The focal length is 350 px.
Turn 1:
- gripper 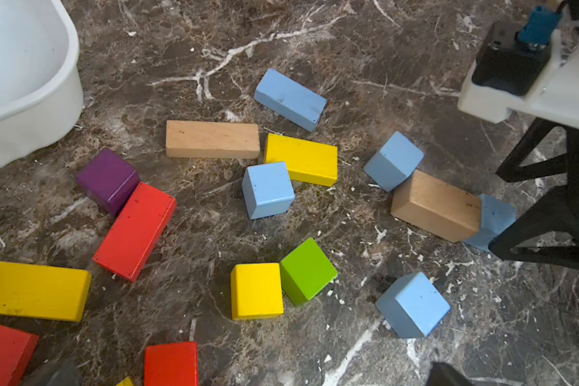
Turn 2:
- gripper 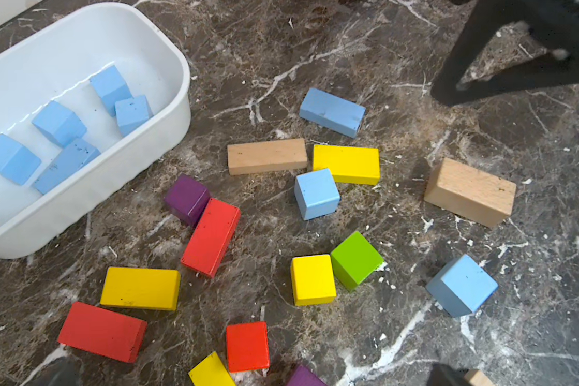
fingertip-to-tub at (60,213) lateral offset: 0.16m left
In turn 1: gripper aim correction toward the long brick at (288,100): 0.03m right, 0.01m up
